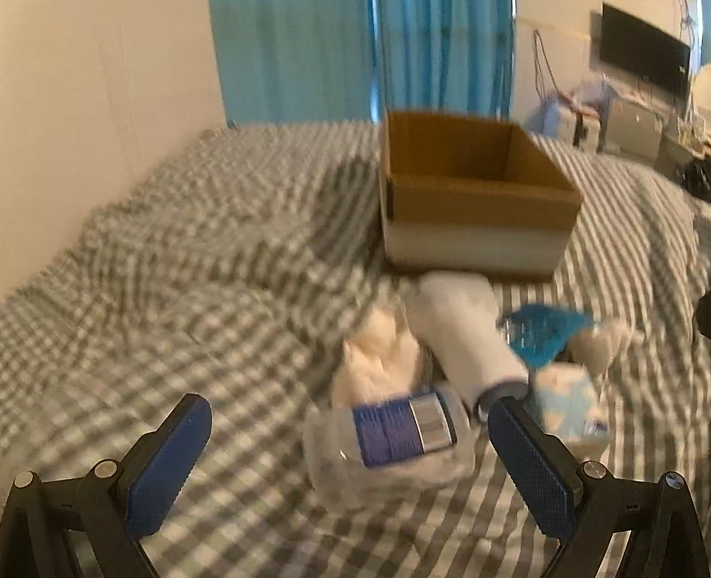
Input: how much behind the surface at x=341, y=243 is the surface at x=225, y=184
Report lengths in centimeters. Tell me briefly.
Output: The surface at x=225, y=184 is 12.7 centimeters farther back.
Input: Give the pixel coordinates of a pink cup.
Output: I can't see the pink cup here.
Input: What distance separates the blue label at x=395, y=437 from the surface at x=361, y=492? Report lengths in centimeters. Tell me briefly.
Output: Around 3.5 centimeters.
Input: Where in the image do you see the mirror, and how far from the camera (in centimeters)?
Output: I don't see a mirror.
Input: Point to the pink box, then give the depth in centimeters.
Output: This photo doesn't show any pink box.
Input: how far is the surface at x=549, y=105 from the surface at x=286, y=325 in real life
Report lengths in centimeters. Tell me briefly.
Output: Close to 211.7 centimeters.
Input: So how far away from us is the light blue tissue pack in this picture? Report lengths in centimeters. Tell me briefly.
Output: 17.6 centimeters or so.
